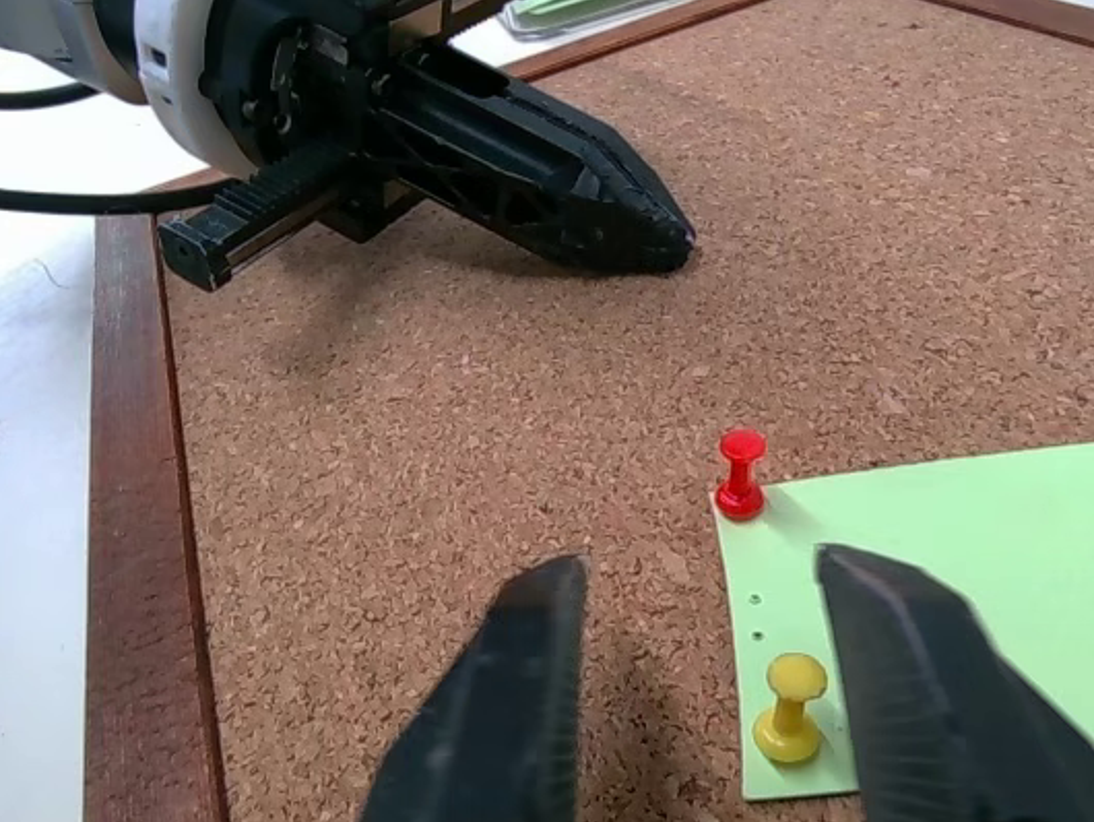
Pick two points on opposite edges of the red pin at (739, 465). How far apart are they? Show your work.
Physical size: about 1.5 cm
Endpoints: (738, 521), (741, 430)
Size in the image = sqrt((741 - 738)^2 + (521 - 430)^2) = 91 px
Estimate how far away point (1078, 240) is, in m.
0.165
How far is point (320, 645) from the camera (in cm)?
12.3
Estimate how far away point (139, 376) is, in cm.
18.2
